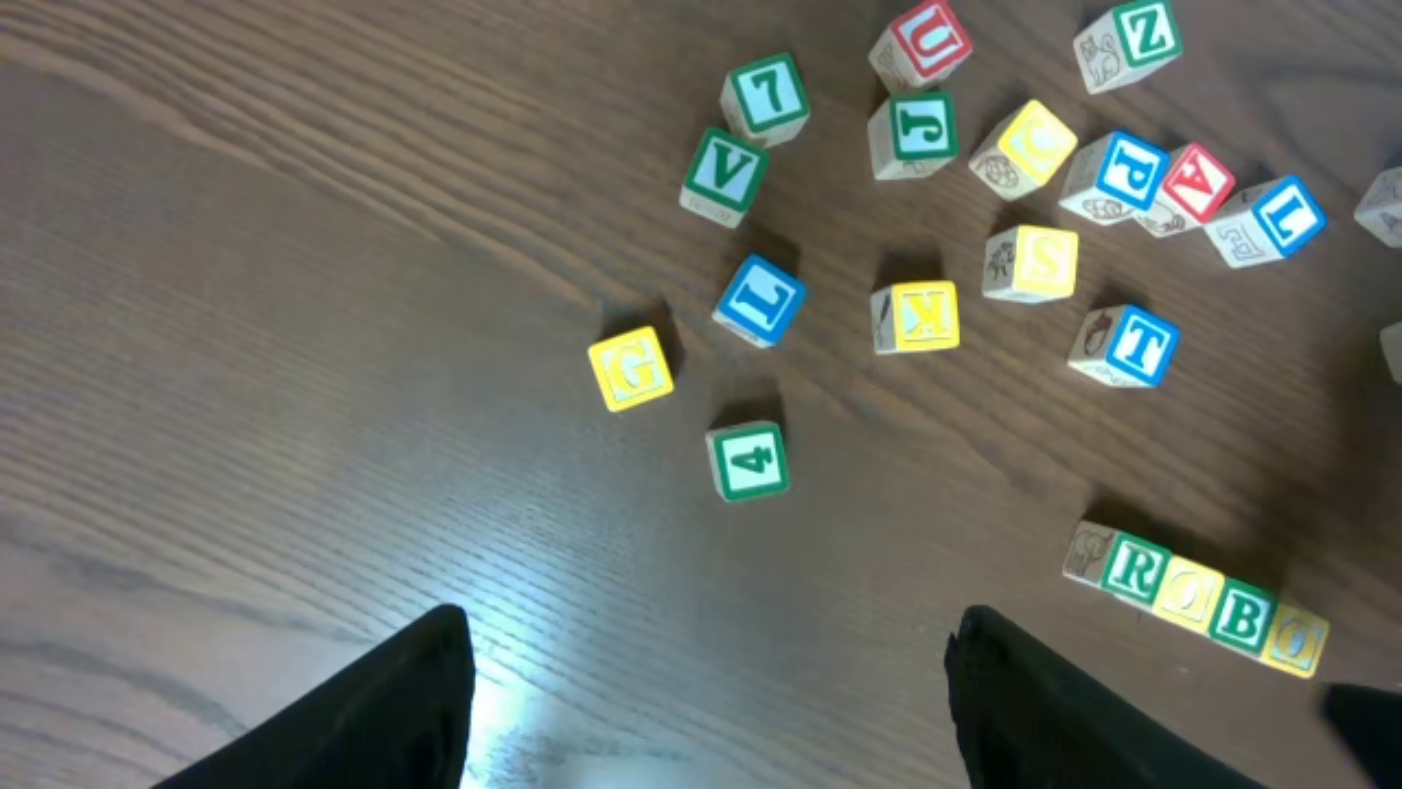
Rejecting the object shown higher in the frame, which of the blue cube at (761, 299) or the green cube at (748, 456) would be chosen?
the green cube

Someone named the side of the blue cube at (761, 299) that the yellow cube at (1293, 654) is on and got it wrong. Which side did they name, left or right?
left

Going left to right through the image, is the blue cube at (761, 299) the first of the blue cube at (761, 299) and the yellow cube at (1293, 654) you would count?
yes

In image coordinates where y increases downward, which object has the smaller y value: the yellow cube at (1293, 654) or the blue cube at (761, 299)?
the blue cube

